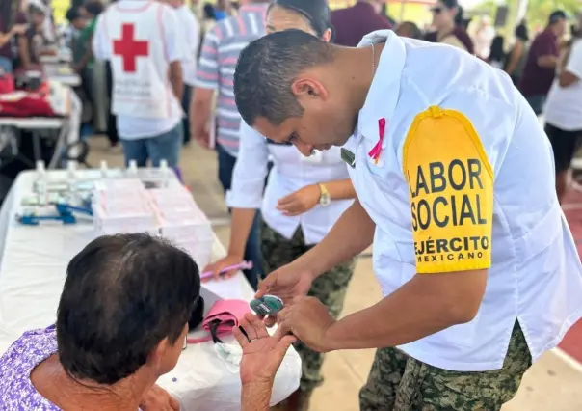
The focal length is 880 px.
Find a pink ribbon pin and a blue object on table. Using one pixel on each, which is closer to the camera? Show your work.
Pink ribbon pin: at (378, 145), depth: about 174.1 cm
Blue object on table: at (61, 214), depth: about 268.1 cm
Comparison: 174.1 < 268.1
Answer: pink ribbon pin
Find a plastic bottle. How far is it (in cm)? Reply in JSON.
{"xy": [40, 182], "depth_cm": 292.0}
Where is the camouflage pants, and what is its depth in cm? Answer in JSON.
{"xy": [319, 288], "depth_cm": 258.3}
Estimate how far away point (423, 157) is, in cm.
162.9
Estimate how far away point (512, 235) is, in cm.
178.7
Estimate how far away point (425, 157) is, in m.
1.627
